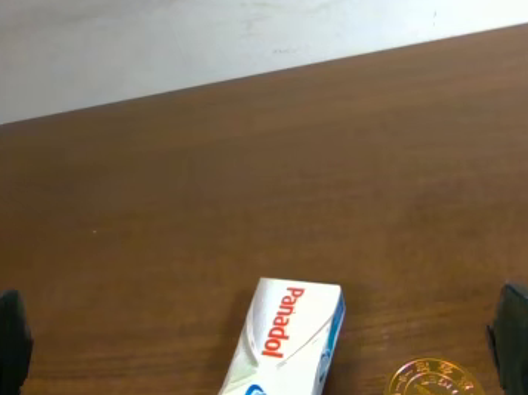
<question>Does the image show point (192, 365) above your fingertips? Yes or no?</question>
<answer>No.</answer>
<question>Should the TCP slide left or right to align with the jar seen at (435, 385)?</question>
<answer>Right.</answer>
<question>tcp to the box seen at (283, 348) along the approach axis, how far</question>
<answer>10.1 cm.</answer>
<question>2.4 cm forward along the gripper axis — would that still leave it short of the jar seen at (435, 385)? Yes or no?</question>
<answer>Yes.</answer>
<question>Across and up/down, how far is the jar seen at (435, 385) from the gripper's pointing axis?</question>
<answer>Right 6.8 cm, down 9.8 cm.</answer>
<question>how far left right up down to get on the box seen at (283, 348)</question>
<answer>Right 1.0 cm, down 12.7 cm.</answer>
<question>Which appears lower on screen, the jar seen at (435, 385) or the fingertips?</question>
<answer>The jar seen at (435, 385).</answer>
